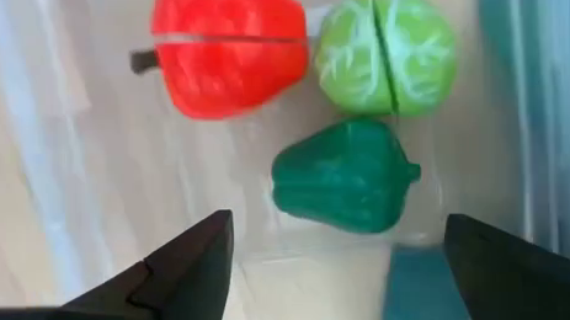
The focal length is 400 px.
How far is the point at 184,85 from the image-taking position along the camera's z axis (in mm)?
139

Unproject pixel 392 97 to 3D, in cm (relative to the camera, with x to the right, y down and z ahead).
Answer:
(3.9, -2.2, 14.4)

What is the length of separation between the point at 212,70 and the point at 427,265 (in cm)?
13.9

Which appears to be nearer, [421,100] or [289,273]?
[421,100]

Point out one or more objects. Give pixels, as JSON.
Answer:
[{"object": "tupperware", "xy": [529, 122]}]

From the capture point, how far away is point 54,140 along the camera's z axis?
0.663 feet

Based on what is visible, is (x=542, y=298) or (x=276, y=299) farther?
(x=276, y=299)

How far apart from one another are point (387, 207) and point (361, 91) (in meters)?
0.044

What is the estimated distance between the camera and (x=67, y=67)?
194 mm

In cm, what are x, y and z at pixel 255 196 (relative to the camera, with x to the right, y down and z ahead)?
(-1.4, 1.8, 19.8)

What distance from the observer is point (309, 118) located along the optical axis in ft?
0.620

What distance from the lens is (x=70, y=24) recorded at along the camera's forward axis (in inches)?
7.49

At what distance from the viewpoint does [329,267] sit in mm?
201

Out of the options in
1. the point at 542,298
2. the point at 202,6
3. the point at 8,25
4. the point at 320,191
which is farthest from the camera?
the point at 8,25

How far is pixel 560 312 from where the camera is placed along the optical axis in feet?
0.222

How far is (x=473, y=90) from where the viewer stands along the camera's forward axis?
0.588 ft

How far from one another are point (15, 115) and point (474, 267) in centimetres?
21.4

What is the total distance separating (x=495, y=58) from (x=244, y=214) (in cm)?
13.8
